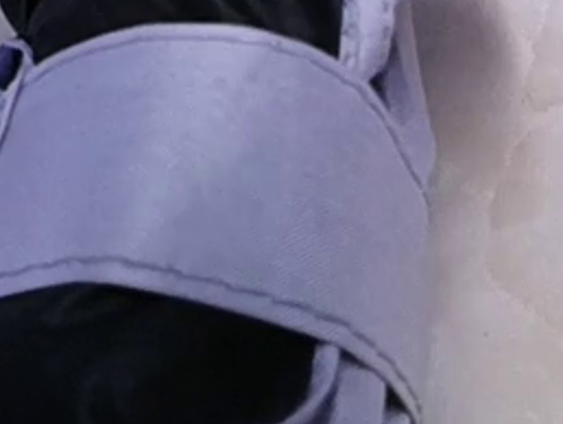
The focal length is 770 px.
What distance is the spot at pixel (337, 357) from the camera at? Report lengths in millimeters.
Approx. 73 millimeters.

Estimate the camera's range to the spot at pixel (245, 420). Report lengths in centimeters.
Approx. 6.6 centimeters.

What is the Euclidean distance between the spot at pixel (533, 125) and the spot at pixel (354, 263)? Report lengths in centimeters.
Approx. 6.4 centimeters.

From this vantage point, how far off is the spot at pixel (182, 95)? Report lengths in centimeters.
Approx. 7.4 centimeters.

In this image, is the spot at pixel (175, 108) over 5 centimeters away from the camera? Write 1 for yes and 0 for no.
1

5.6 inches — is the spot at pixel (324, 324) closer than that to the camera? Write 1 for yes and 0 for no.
1

